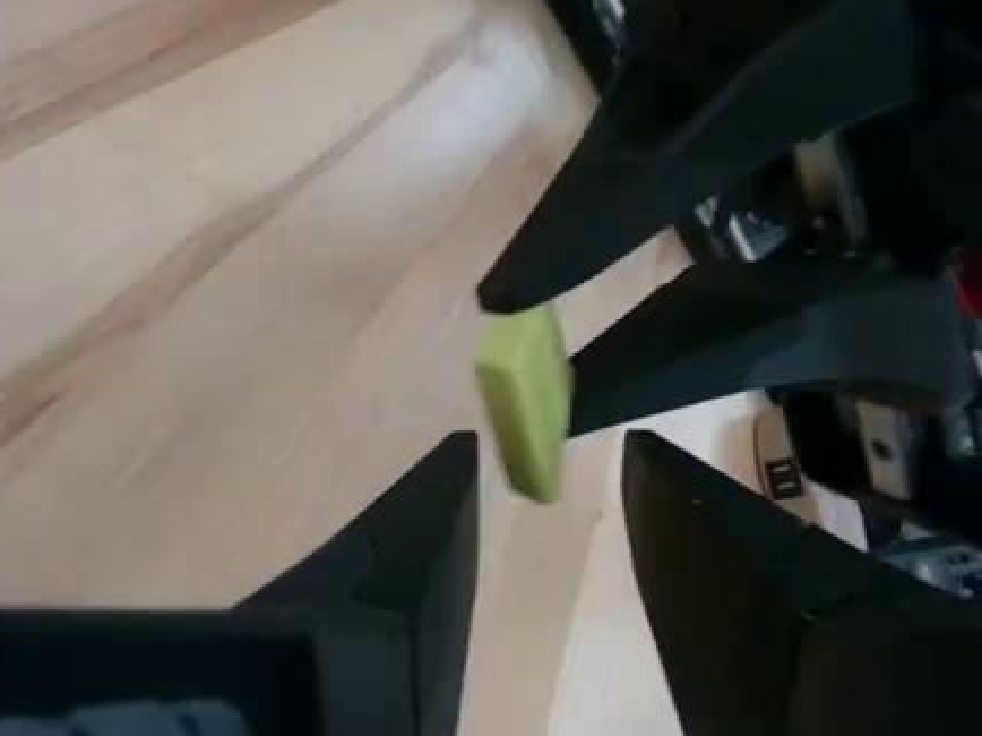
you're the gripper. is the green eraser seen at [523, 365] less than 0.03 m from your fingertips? Yes.
